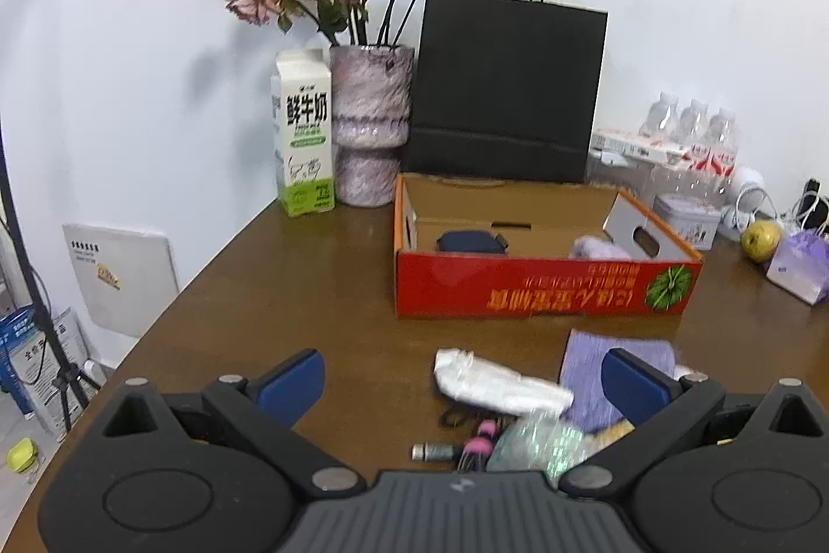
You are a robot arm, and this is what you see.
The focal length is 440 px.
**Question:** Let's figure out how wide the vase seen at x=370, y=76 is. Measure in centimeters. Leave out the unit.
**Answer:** 10.8

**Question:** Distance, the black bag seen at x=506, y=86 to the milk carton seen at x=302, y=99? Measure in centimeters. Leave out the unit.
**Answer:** 27.7

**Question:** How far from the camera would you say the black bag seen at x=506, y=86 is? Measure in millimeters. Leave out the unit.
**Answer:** 566

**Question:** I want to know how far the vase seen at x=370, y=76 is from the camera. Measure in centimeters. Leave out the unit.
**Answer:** 54.8

